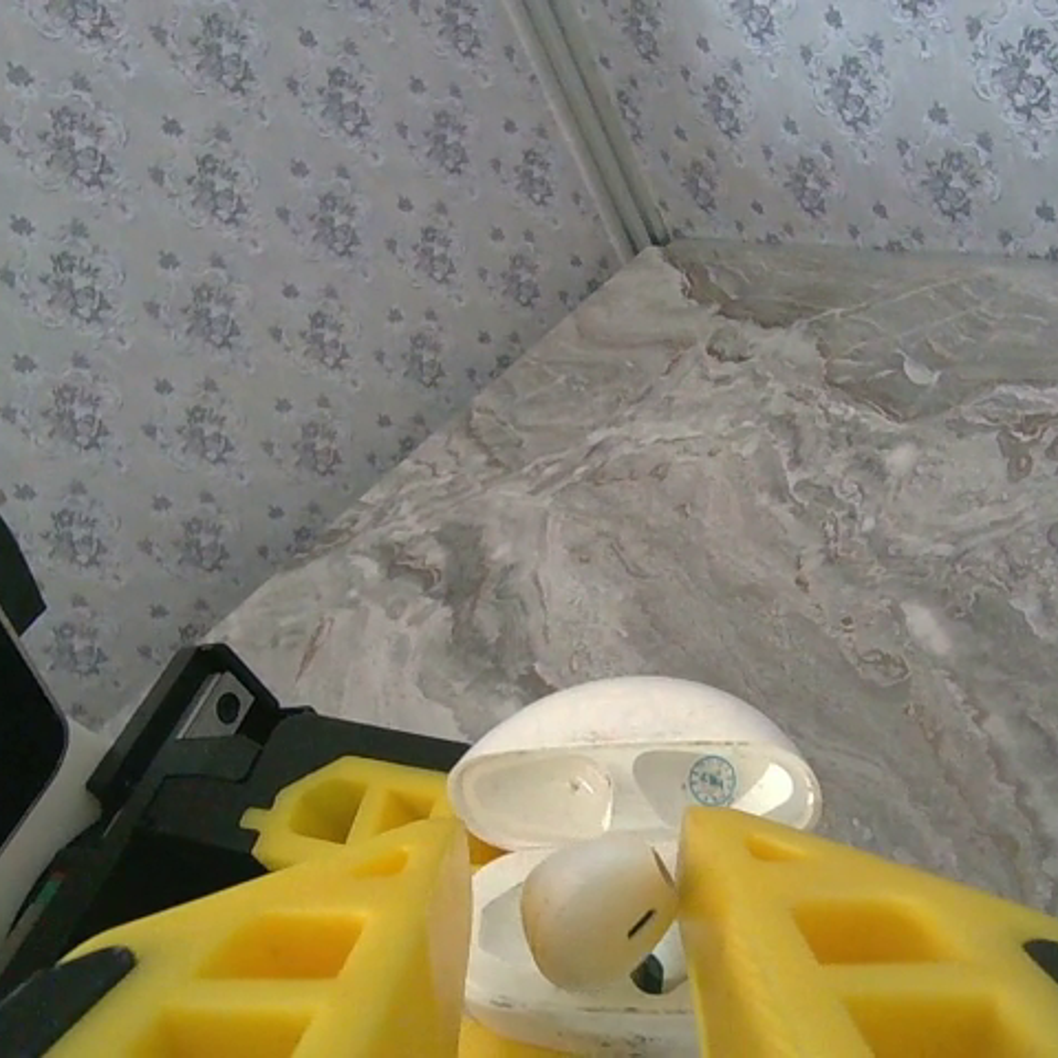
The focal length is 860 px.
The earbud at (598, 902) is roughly 1.7 cm across.
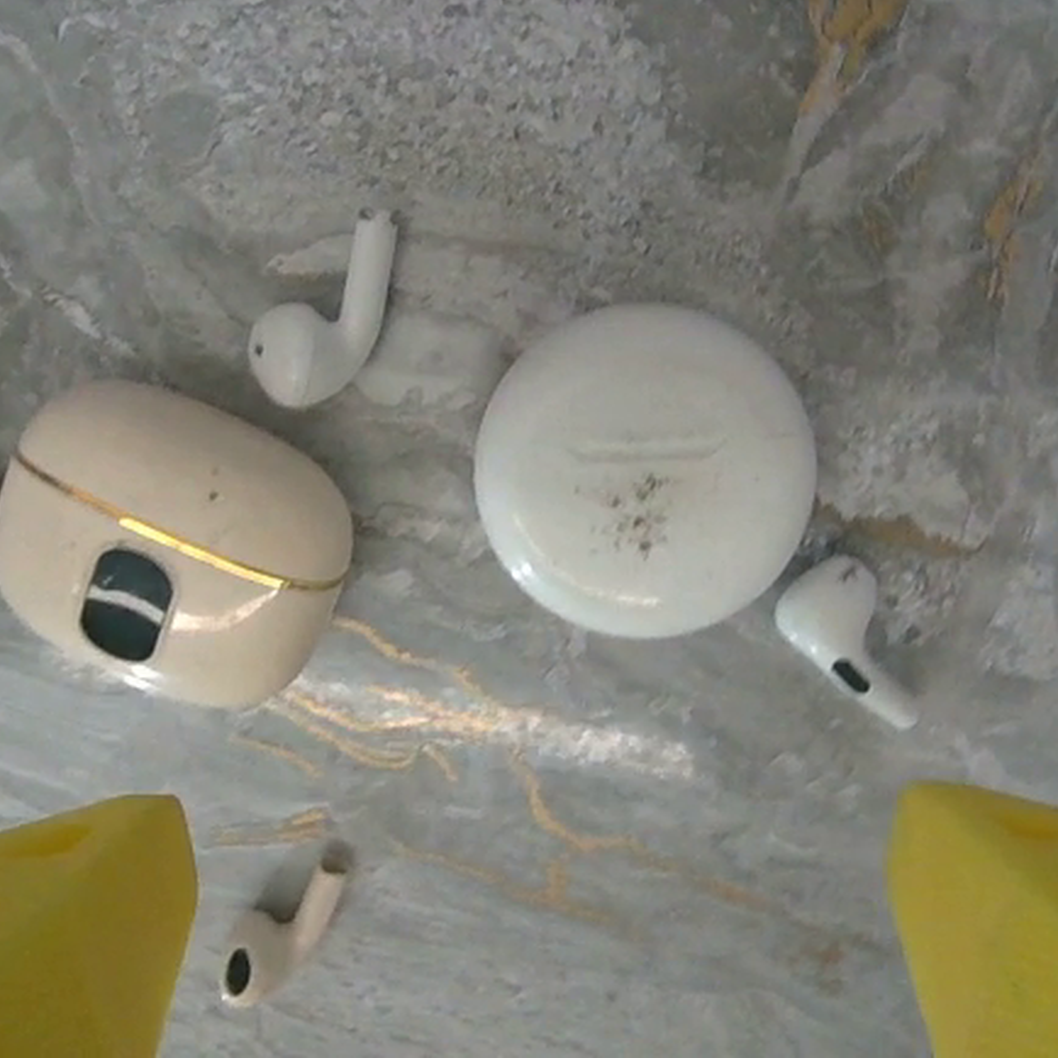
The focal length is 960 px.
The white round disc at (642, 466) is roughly 4.8 cm across.
